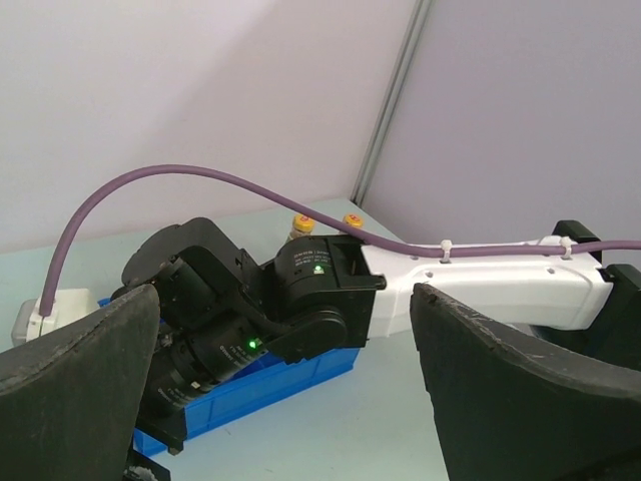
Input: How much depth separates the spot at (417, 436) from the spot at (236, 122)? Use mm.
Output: Approximately 237 millimetres.
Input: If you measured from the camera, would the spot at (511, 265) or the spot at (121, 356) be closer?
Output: The spot at (121, 356).
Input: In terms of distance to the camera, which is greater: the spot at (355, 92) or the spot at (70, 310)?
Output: The spot at (355, 92).
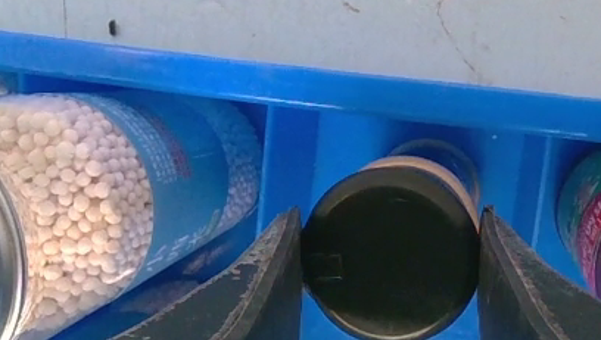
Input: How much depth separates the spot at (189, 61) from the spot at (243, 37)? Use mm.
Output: Approximately 84 millimetres.
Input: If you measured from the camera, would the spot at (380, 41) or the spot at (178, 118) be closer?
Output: The spot at (178, 118).
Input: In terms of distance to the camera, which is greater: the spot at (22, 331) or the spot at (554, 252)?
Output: The spot at (554, 252).
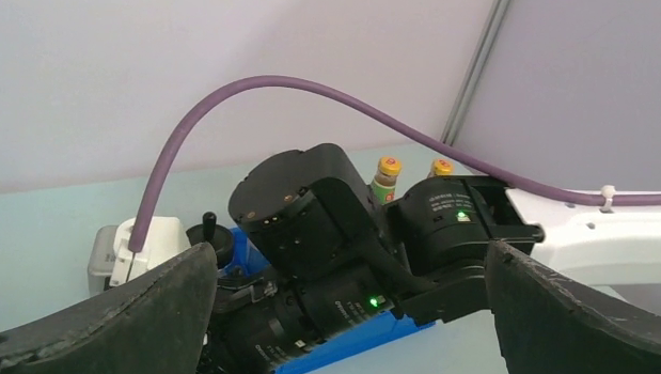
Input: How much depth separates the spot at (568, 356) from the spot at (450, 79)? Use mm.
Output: Approximately 986 millimetres.
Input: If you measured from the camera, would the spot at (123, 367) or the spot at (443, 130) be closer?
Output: The spot at (123, 367).
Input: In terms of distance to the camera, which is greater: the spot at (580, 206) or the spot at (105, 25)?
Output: The spot at (105, 25).
